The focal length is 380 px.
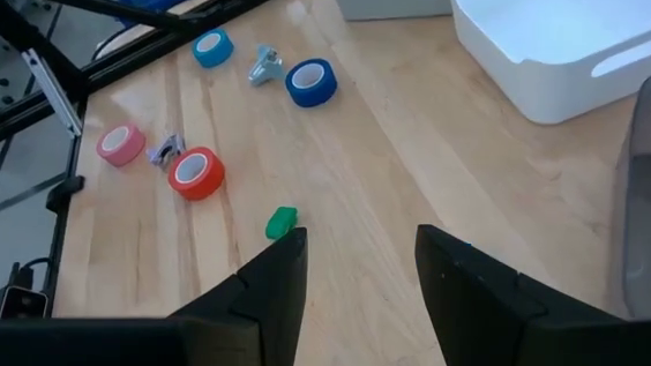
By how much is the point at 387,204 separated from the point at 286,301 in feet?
0.932

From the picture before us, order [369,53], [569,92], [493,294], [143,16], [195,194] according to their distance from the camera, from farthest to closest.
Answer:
[143,16], [369,53], [195,194], [569,92], [493,294]

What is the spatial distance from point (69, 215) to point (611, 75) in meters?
0.625

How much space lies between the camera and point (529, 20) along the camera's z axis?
416mm

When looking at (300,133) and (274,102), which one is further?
(274,102)

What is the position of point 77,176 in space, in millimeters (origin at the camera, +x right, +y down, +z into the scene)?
(-356, -10, 534)

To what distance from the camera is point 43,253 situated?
47.7 centimetres

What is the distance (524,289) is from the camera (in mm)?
68

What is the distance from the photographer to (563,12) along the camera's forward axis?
1.325ft

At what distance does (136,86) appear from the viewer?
0.639 meters

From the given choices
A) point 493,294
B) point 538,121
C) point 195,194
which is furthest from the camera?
point 195,194

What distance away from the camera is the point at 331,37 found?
0.528 metres

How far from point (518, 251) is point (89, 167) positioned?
566 mm

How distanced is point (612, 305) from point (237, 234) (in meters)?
0.315

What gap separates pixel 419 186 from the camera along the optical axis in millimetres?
350

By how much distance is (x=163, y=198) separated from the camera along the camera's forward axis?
18.07 inches

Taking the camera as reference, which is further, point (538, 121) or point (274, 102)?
point (274, 102)

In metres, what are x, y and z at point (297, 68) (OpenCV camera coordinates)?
(-0.036, -0.145, 0.473)

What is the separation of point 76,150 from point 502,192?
2.007 ft

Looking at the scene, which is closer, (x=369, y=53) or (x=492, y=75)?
(x=492, y=75)

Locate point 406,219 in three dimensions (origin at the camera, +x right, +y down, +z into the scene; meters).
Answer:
(0.073, 0.033, 0.336)

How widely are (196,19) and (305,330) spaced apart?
0.563 m

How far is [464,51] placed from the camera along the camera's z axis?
0.427 meters
